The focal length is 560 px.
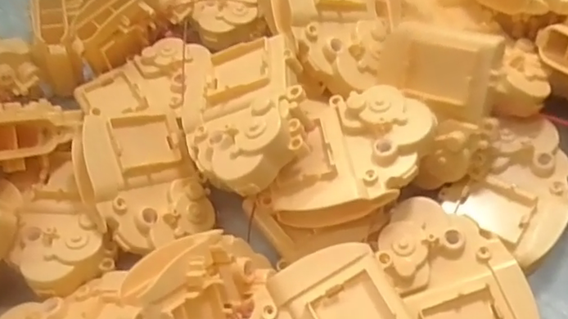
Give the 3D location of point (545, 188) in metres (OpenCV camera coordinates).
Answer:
(0.161, 0.018, 0.346)

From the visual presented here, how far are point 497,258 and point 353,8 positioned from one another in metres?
0.179

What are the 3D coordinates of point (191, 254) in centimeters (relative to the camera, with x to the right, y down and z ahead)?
(-4.4, 4.5, 26.8)

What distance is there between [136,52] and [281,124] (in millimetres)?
176

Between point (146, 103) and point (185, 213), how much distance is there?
9.8 cm

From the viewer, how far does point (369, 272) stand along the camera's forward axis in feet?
0.866

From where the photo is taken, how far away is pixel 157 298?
249 millimetres

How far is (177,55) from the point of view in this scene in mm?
407

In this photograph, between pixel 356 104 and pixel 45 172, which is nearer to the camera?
pixel 356 104

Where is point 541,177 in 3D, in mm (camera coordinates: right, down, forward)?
(160, 11, 351)

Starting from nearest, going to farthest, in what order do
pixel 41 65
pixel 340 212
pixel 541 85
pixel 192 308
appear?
pixel 192 308, pixel 340 212, pixel 541 85, pixel 41 65

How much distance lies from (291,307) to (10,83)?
0.854 ft

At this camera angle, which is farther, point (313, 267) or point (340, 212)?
point (340, 212)

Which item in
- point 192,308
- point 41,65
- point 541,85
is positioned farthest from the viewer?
point 41,65

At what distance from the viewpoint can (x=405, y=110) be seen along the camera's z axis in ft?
1.041

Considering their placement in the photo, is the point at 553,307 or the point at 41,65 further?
the point at 41,65

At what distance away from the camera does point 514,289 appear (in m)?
0.298

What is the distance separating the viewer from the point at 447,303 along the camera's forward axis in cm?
30.2

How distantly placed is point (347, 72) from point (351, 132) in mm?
43

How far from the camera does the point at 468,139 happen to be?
0.330 meters

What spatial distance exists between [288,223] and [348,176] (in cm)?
4.4

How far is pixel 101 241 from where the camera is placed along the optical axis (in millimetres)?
326

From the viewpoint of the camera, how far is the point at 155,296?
0.248 metres
